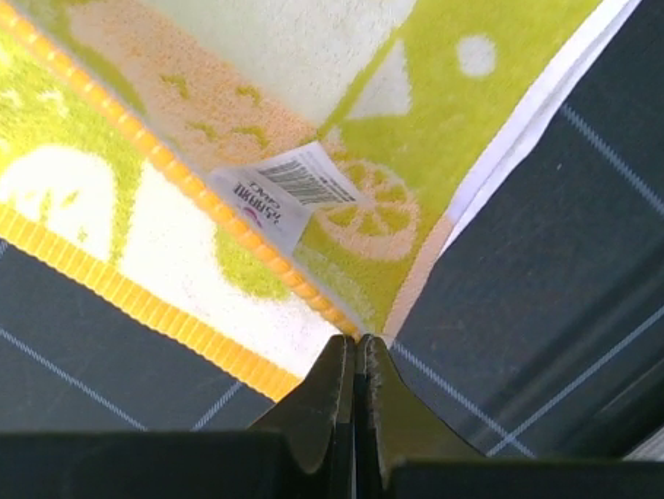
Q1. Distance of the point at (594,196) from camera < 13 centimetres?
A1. no

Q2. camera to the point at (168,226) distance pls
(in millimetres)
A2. 222 millimetres

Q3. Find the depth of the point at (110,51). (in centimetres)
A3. 18.1 centimetres

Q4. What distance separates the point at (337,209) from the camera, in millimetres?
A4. 193 millimetres

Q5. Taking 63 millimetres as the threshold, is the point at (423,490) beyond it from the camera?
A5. no

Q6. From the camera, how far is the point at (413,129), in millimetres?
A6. 190 millimetres

